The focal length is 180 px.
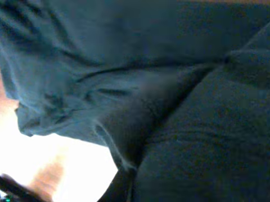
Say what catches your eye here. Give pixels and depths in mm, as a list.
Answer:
- T-shirt (130, 67): 258 mm

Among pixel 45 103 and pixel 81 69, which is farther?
pixel 45 103

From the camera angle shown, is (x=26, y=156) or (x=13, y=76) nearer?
(x=13, y=76)

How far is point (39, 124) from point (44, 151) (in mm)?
100

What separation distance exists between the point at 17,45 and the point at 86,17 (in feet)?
0.419

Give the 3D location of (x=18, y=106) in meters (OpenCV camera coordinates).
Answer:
(-0.239, 0.011, 0.377)

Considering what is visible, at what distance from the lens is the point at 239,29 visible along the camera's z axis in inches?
7.71

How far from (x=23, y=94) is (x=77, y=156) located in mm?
156

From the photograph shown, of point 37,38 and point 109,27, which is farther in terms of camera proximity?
point 37,38

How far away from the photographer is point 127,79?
25.5cm

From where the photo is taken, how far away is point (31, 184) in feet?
1.585

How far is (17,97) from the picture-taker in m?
0.362

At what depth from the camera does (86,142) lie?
34.7 centimetres

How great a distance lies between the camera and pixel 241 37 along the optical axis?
0.645 ft

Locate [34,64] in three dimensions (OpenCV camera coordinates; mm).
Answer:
(-165, -61, 302)

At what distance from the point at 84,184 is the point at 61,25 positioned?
0.310 meters

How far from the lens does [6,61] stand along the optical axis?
1.046ft

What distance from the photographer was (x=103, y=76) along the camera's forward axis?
0.269m
